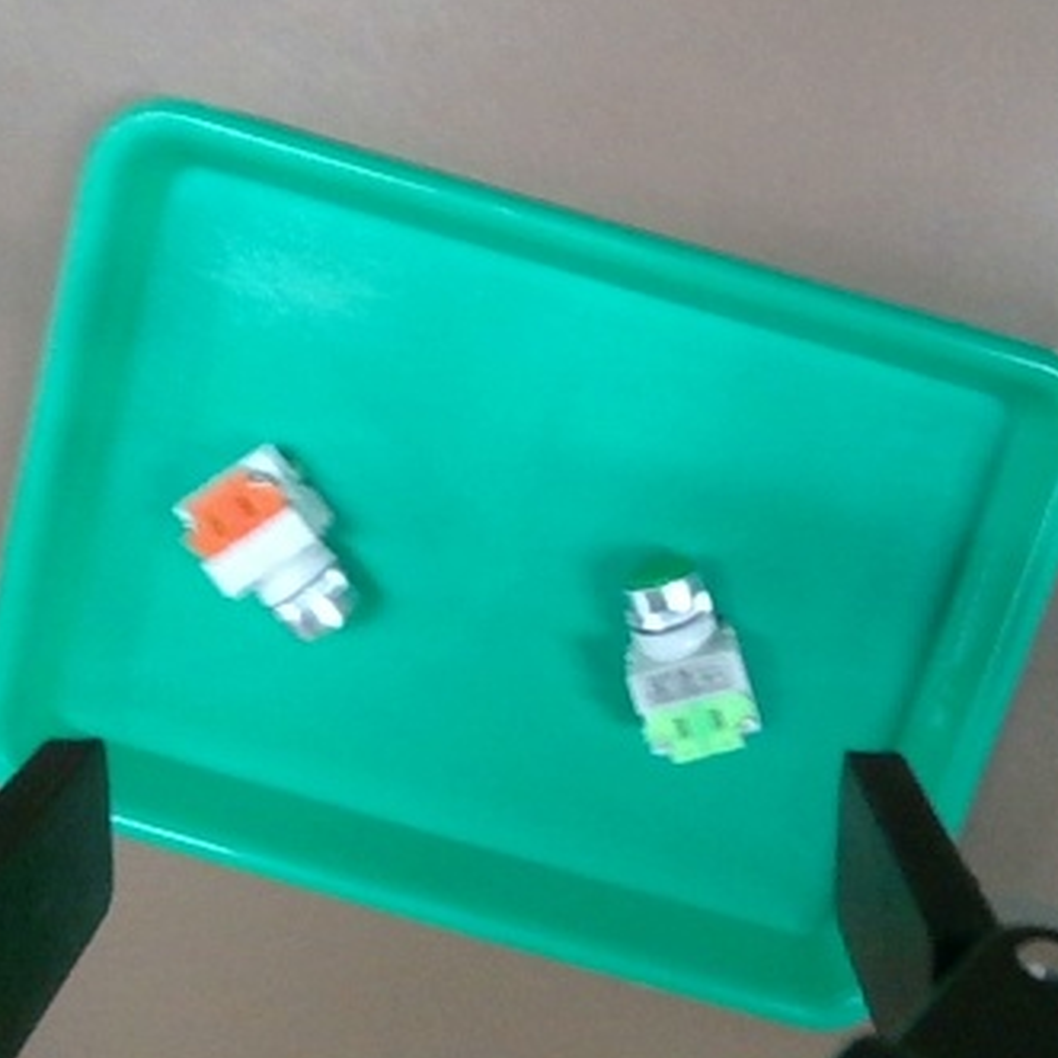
Judging by the image, how wide do you think the tray is, in centimetres? Number only.
33.7
distance from camera to the tray, in centimetres? Number only.
42.6
Along the viewing direction, how far away is the orange-faced button, in centimetres? Number only.
40.7
